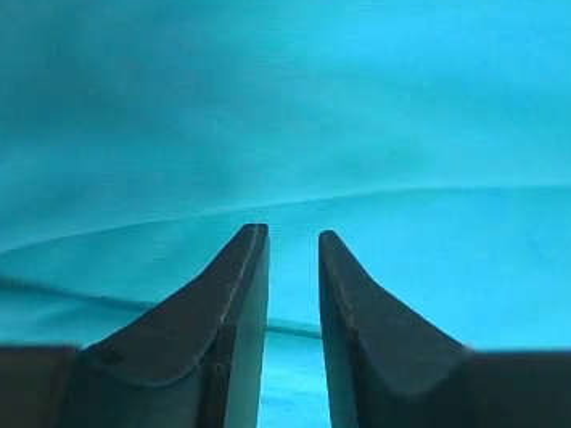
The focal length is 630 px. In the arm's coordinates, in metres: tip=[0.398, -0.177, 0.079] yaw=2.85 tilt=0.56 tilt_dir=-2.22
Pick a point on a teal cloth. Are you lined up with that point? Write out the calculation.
Teal cloth: pixel (549, 110)
Going straight down, the gripper lands at: (251, 156)
Gap right in the image ≈ 0.101 m
Gap up in the image ≈ 0.012 m
Image right, in the arm's axes = (cos(yaw), sin(yaw)) = (cos(2.85), sin(2.85)) = (-0.958, 0.287)
Image up, in the arm's axes = (-sin(yaw), cos(yaw)) = (-0.287, -0.958)
Move = gap right * image right + gap up * image up = 0.101 * (-0.958, 0.287) + 0.012 * (-0.287, -0.958) = (-0.100, 0.017) m
Target = tip + move = (0.398, -0.177) + (-0.100, 0.017) = (0.298, -0.160) m
Length of the move = sqrt((-0.100)^2 + 0.017^2) = 0.101 m
Lined up (within 0.02 m)? 0.101 >= 0.02, so no
